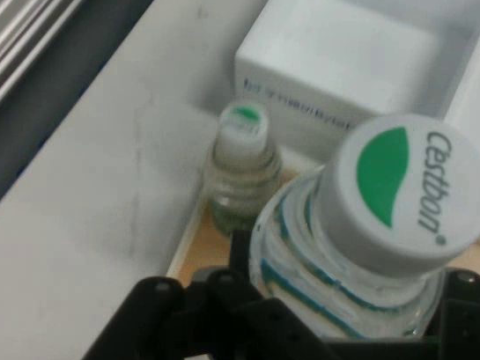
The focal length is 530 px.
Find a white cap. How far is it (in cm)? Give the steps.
Pixel: (242, 137)
Endpoints: (239, 160), (248, 101)
Span in pixels = sqrt((248 - 239)**2 + (160 - 101)**2) = 60 px
Real span ~ 4.0 cm
Distance = focal length * real span / span in pixels = 530 * 4.0 / 60 = 35.3 cm
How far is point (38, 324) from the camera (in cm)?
46.6
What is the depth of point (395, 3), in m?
0.589
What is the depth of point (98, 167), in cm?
52.3
